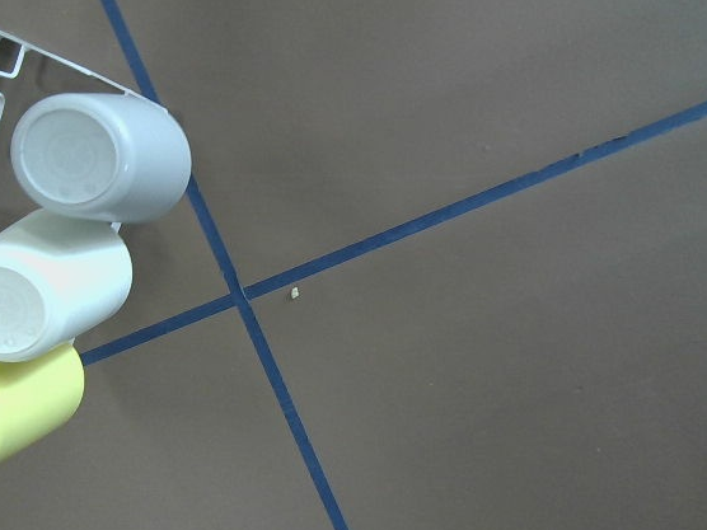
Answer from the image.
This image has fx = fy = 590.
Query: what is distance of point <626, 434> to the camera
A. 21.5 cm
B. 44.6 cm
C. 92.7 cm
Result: B
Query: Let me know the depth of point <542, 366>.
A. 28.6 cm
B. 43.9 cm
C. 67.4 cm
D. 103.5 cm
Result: B
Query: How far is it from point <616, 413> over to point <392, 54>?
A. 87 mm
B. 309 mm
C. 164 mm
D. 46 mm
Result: B
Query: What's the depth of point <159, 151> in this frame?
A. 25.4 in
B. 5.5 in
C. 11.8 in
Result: C
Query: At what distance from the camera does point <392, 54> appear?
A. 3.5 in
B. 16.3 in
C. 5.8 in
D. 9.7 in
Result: B
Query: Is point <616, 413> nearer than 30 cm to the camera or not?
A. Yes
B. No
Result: B
